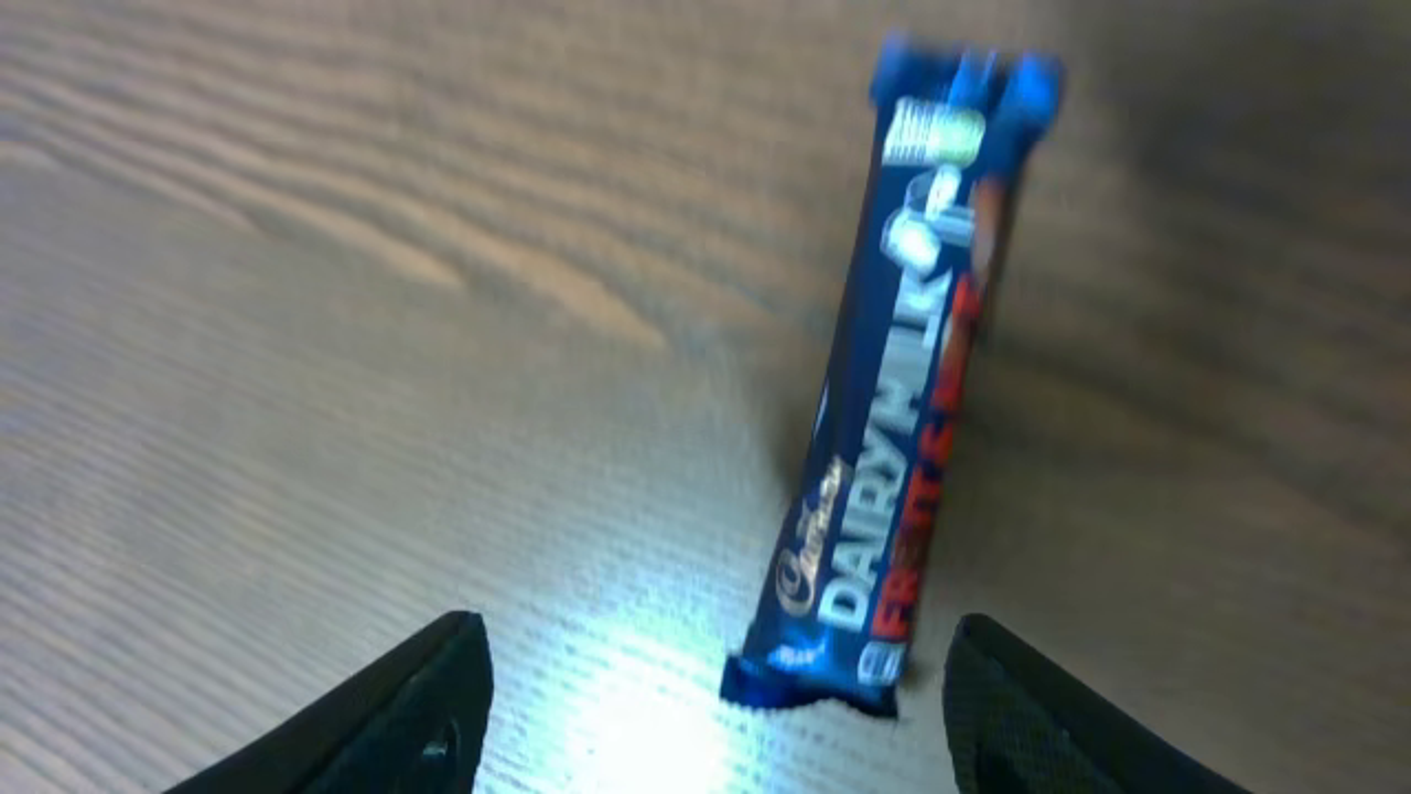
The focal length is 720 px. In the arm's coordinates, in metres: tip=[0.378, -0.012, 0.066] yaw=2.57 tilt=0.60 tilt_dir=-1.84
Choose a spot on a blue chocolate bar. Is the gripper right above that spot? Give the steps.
Blue chocolate bar: at (966, 102)
Where the gripper would land: (761, 589)
Gap right in the image ≈ 0.043 m
Gap up in the image ≈ 0.103 m
Image right, in the arm's axes = (cos(yaw), sin(yaw)) = (cos(2.57), sin(2.57)) = (-0.841, 0.541)
Image up, in the arm's axes = (-sin(yaw), cos(yaw)) = (-0.541, -0.841)
Move = gap right × image right + gap up × image up = 0.043 × (-0.841, 0.541) + 0.103 × (-0.541, -0.841) = (-0.092, -0.063) m
New position = tip + move = (0.378, -0.012) + (-0.092, -0.063) = (0.286, -0.075) m
Length of the move = √((-0.092)² + (-0.063)²) = 0.112 m
Lined up (within 0.02 m)? 0.112 ≥ 0.02, so no
